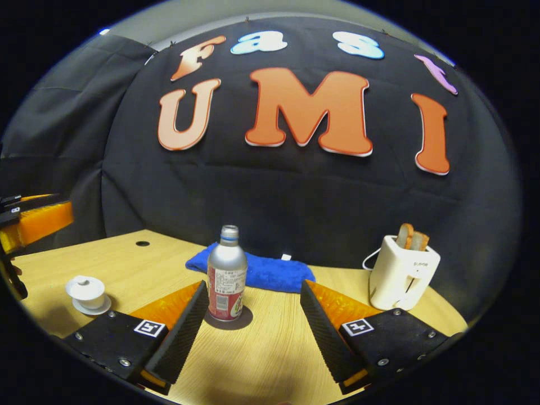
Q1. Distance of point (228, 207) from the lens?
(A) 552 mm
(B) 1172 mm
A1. A

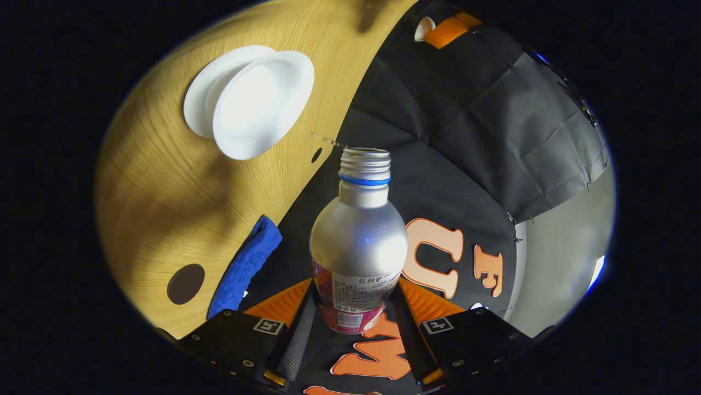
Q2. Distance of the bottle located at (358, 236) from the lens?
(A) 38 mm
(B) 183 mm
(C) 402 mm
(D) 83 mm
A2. D

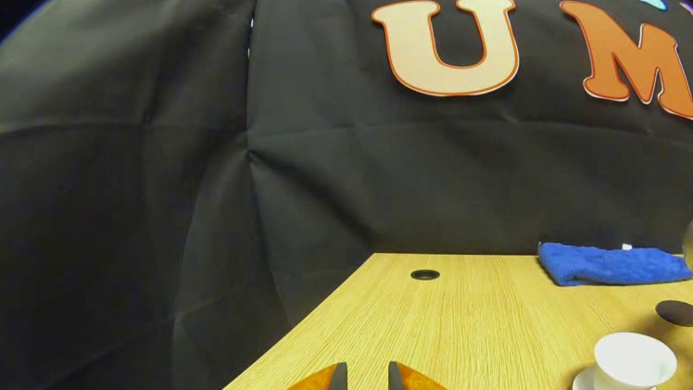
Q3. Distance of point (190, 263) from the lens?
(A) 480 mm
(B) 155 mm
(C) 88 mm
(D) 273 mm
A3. A

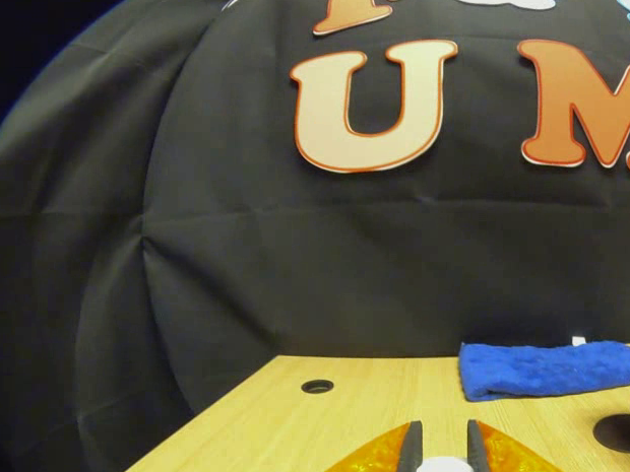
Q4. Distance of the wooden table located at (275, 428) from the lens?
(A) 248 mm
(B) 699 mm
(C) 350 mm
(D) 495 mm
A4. C

